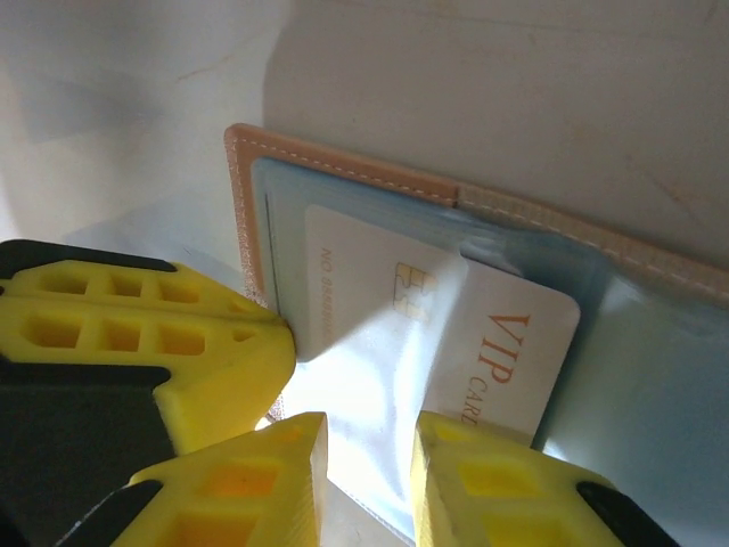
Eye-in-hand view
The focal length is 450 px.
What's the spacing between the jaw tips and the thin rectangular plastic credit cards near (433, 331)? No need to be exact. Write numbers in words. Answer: One inch
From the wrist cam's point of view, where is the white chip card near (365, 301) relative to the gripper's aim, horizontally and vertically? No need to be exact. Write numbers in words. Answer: Zero inches left, one inch up
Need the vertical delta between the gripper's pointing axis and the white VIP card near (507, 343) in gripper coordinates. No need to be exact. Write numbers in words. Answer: One inch up
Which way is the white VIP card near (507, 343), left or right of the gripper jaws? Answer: Right
